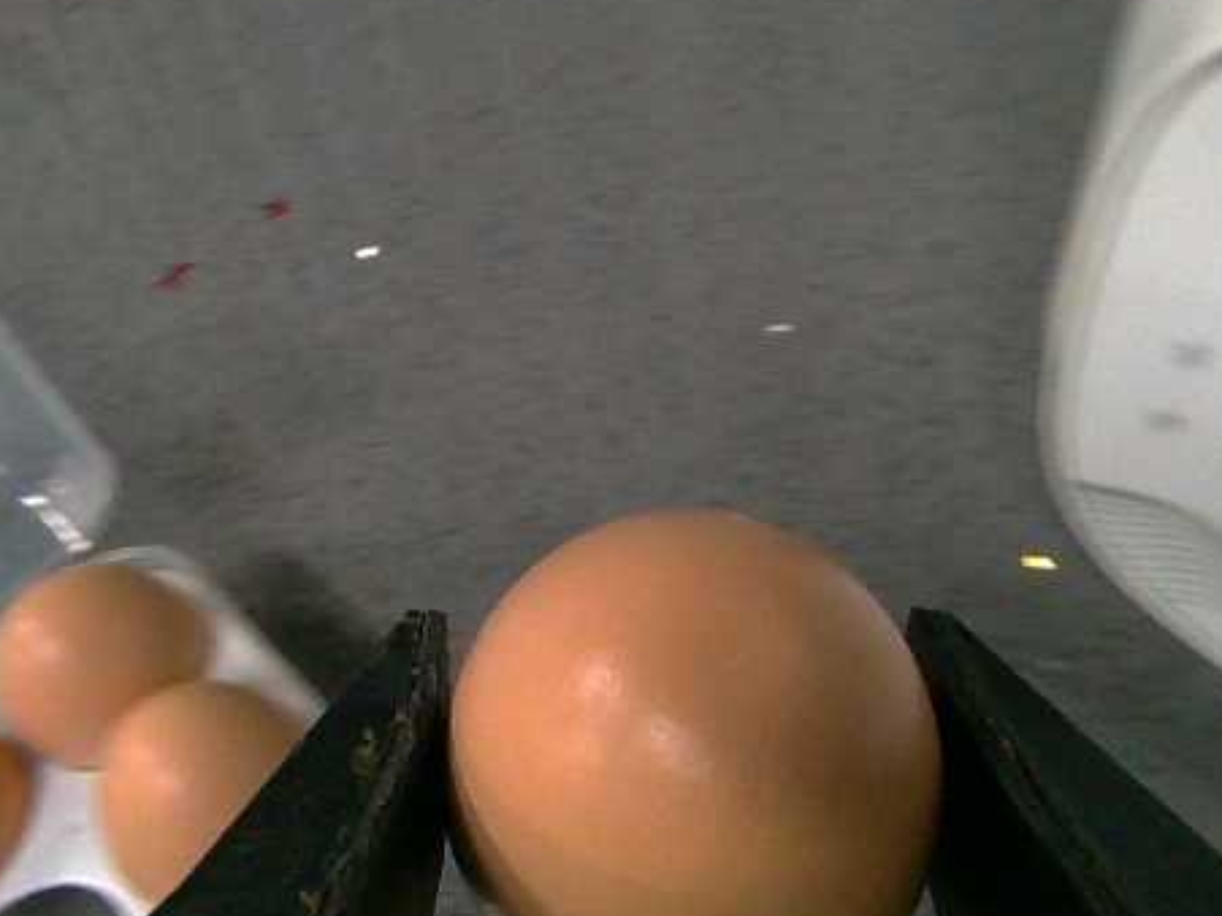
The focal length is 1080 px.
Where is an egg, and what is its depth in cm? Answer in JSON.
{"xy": [700, 765], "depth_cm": 7.5}
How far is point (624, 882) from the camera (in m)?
0.07
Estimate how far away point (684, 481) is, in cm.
28.6
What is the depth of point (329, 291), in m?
0.37
